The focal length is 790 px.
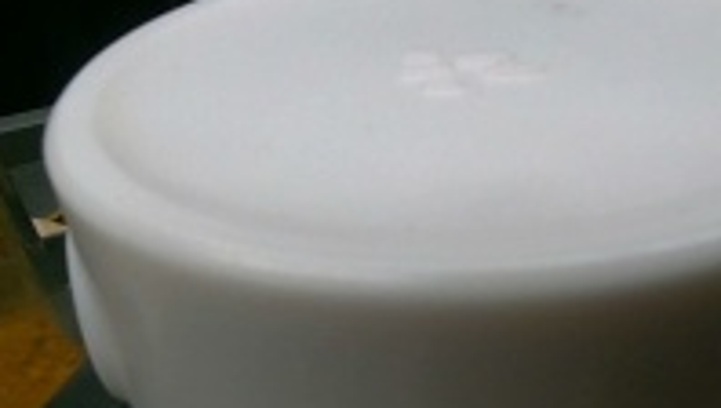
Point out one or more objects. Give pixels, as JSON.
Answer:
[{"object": "white-lidded jar", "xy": [489, 333]}]

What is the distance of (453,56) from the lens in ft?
0.219

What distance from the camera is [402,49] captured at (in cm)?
6.9

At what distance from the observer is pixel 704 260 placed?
0.143 ft

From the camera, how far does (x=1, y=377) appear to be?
0.110 meters

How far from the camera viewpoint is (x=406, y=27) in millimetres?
72

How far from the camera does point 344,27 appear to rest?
2.88 inches

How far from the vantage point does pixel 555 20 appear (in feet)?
0.234
